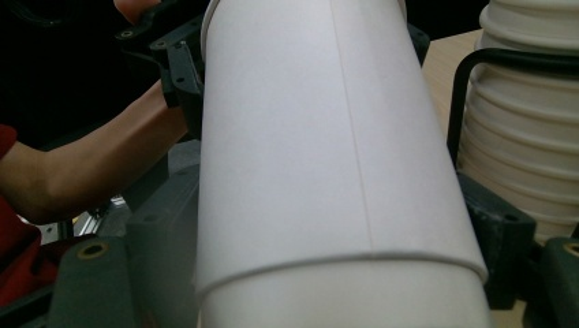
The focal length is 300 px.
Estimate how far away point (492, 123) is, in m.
0.140
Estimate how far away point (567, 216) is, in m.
0.137
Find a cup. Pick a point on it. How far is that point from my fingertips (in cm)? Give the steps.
Where the fingertips would meet: at (312, 180), depth ≈ 11.2 cm
Cup: at (328, 171), depth ≈ 5.4 cm
Ahead = object depth - fingertip depth = 5.4 - 11.2 = -5.8 cm
Right of the fingertips ≈ -0.2 cm
Down from the fingertips ≈ -0.5 cm
Total distance = sqrt(ahead^2 + right^2 + down^2) = sqrt((-5.8)^2 + (-0.2)^2 + (-0.5)^2) = 5.8 cm
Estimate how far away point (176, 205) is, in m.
0.067
